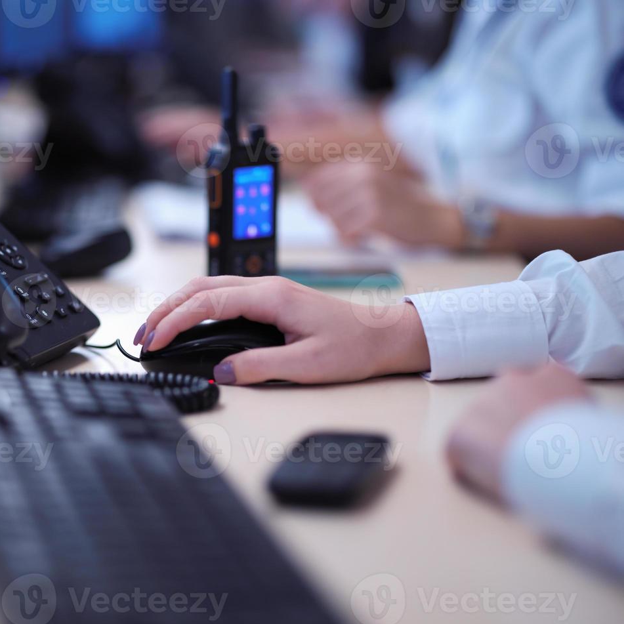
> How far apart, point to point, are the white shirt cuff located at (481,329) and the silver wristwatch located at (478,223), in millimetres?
360
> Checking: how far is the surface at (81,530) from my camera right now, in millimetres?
529
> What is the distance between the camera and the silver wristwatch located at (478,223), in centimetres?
108.8
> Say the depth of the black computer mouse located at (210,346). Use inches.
29.0
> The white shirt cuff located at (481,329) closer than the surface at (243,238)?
yep
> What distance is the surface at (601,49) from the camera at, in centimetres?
109.5
